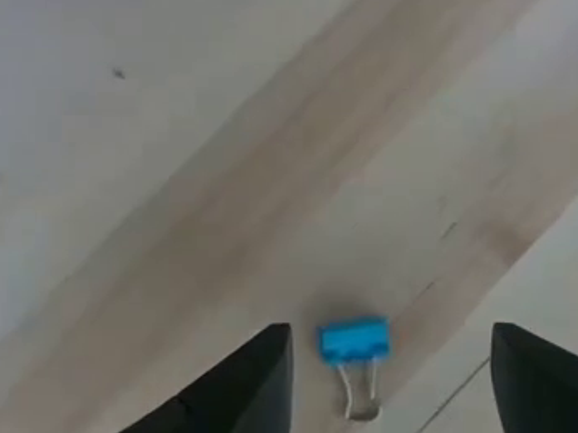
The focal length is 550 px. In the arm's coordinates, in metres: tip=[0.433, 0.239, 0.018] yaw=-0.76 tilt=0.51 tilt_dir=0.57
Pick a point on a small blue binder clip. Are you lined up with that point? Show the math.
Small blue binder clip: at (353, 340)
Where the gripper would land: (385, 344)
Offset right in the picture: about -0.008 m
Offset up in the picture: about 0.001 m
Picture right, in the arm's axes = (cos(yaw), sin(yaw)) = (cos(-0.76), sin(-0.76)) = (0.725, -0.689)
Picture up, in the arm's axes = (-sin(yaw), cos(yaw)) = (0.689, 0.725)
Move = offset right * picture right + offset up * picture up = -0.008 * (0.725, -0.689) + 0.001 * (0.689, 0.725) = (-0.005, 0.006) m
Target = tip + move = (0.433, 0.239) + (-0.005, 0.006) = (0.428, 0.245) m
Length of the move = sqrt((-0.005)^2 + 0.006^2) = 0.008 m
Lined up (within 0.02 m)? 0.008 < 0.02, so yes
